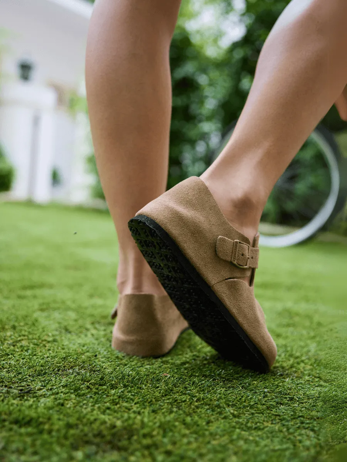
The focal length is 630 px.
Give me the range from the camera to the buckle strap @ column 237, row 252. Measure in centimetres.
74.5 centimetres or so.
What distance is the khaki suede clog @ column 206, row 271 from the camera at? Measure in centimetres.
71.2 centimetres.
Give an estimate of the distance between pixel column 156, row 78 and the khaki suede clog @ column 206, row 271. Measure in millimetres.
Looks like 264 millimetres.
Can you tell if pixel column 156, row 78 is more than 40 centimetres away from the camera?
yes
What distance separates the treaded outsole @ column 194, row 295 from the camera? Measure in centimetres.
That's 72.3 centimetres.
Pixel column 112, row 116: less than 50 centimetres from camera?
no
